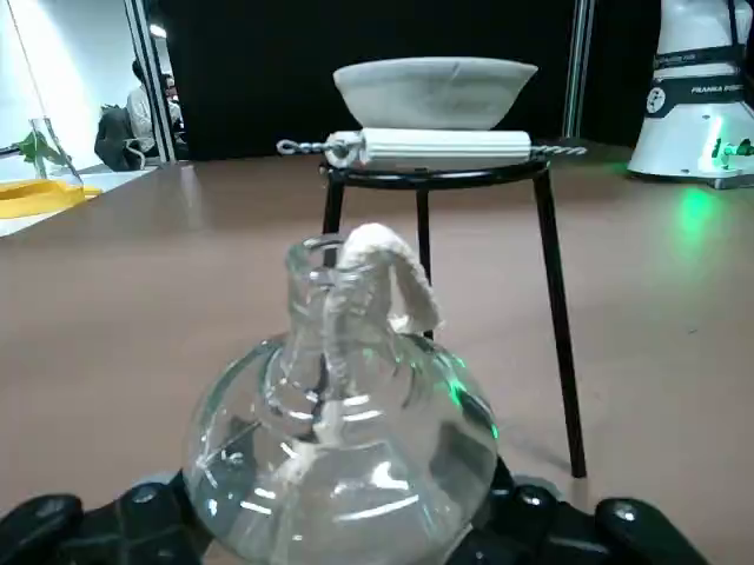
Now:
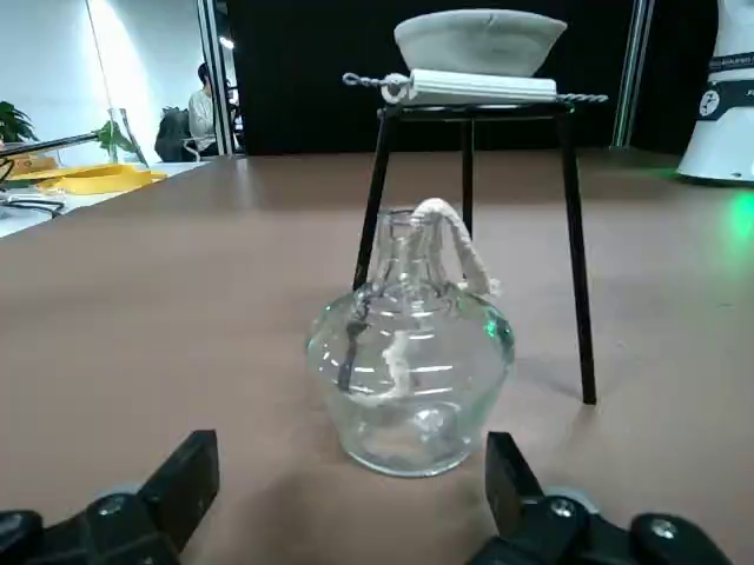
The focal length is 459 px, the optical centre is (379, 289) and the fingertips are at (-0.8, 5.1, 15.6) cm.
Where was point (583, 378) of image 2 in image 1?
[571, 451]
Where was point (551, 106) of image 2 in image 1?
[525, 167]
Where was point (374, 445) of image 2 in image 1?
out of view
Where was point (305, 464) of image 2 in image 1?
out of view
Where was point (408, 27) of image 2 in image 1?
[351, 74]
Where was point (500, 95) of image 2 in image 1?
[465, 155]
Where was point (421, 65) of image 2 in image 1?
[372, 122]
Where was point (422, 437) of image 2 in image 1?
out of view
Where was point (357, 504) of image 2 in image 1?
out of view
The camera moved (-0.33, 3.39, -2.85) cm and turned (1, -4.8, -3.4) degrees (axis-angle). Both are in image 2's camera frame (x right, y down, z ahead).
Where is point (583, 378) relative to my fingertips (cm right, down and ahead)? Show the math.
Match in image 1: (571, 451)
Lens distortion: small
Without the rotation = (571, 451) rotated by (-1, 4.8, 3.4) degrees = (609, 479)
Disparity in y = 479 - 378 = 101 px
Pixels from centre = 479 - 289 = 190 px
Depth = (focal length × move down - pixels from centre × move ahead) / disparity = (459 × 3.39 - 190 × (-2.85)) / 101 = (1556.01 - (-541.5)) / 101 = 2097.51 / 101 = 20.8 cm
Right of the camera ≈ 9.4 cm
Down from the camera ≈ 4.1 cm
Offset = (right, down, depth) - fingertips = (9.4, 4.1, 20.8) - (-0.8, 5.1, 15.6) = (10.2, -1.0, 5.2) cm
Between the fingers? no
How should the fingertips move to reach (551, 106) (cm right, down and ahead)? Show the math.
Match in image 1: (525, 167)
Lens distortion: small
Without the rotation = (525, 167) rotated by (-1, 4.8, 3.4) degrees = (575, 182)
Disparity in y = 182 - 106 = 76 px
Pixels from centre = 182 - 289 = -107 px
Depth = (focal length × move down - pixels from centre × move ahead) / disparity = (459 × 3.39 - (-107) × (-2.85)) / 76 = (1556.01 - 304.95) / 76 = 1251.06 / 76 = 16.5 cm
Right of the camera = (x - centre x) × depth / focal length = (551 - 379) × 16.5 / 459 = 6.2 cm
Down from the camera = (y - centre y) × depth / focal length = (106 - 289) × 16.5 / 459 = -6.6 cm
Offset = (right, down, depth) - fingertips = (6.2, -6.6, 16.5) - (-0.8, 5.1, 15.6) = (7.0, -11.7, 0.9) cm
Between the fingers? no
